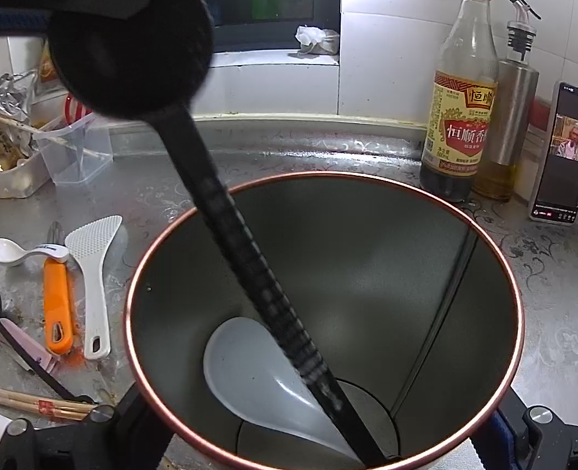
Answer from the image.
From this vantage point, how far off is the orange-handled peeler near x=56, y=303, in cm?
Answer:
23.0 cm
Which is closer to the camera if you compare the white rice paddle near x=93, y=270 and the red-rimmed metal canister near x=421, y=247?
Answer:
The red-rimmed metal canister
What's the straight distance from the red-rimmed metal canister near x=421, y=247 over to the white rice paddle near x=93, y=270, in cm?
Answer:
27.2 cm
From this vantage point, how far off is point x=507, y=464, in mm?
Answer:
59 mm
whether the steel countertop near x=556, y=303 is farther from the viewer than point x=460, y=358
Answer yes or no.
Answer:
Yes
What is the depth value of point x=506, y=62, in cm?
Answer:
26.8 cm
